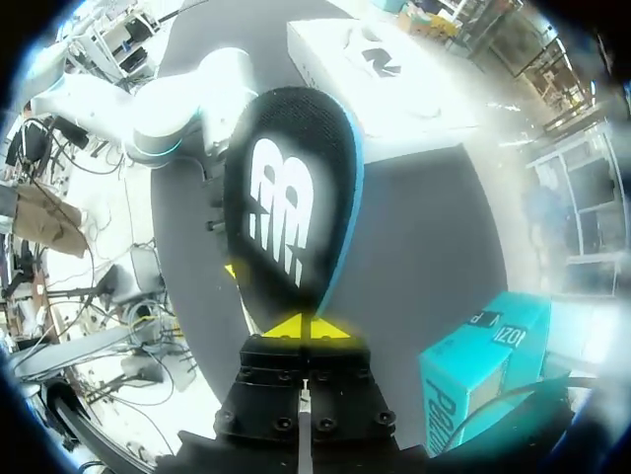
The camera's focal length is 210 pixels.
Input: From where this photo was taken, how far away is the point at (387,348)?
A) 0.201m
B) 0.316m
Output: B
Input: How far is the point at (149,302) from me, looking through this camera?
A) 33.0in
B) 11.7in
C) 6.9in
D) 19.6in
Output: A
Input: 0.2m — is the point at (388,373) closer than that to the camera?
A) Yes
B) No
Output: B
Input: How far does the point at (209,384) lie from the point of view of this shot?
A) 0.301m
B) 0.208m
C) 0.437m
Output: A
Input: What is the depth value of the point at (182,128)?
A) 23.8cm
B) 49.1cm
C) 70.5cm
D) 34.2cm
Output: A
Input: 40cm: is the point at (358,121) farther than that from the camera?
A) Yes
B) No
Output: B
